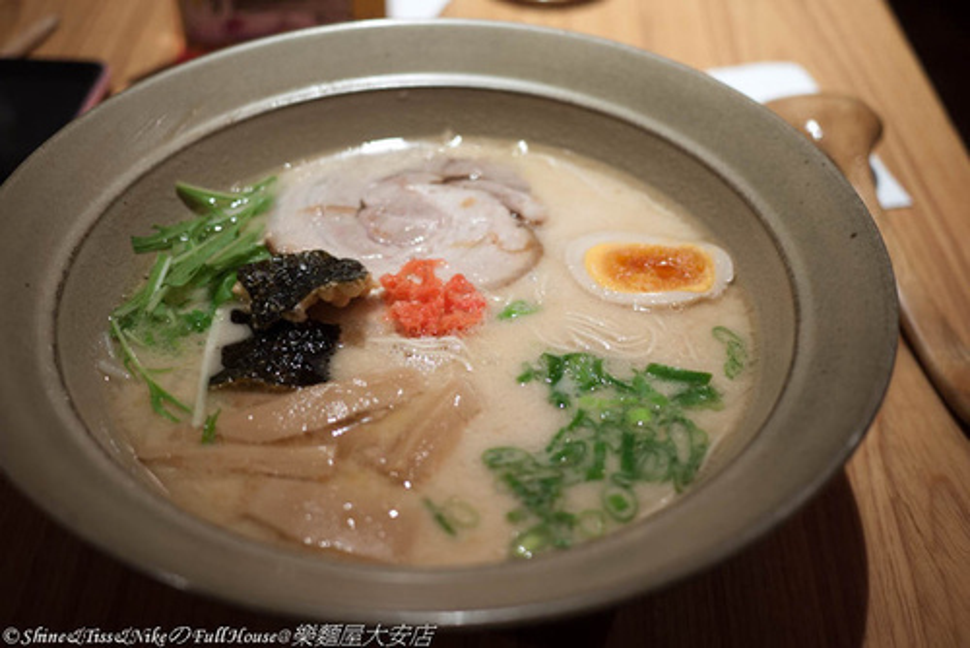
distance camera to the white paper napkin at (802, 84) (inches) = 18
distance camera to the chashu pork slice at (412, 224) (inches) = 15
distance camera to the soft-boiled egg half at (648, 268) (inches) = 14
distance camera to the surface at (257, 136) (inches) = 15
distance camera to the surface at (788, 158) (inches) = 13
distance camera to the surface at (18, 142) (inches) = 16
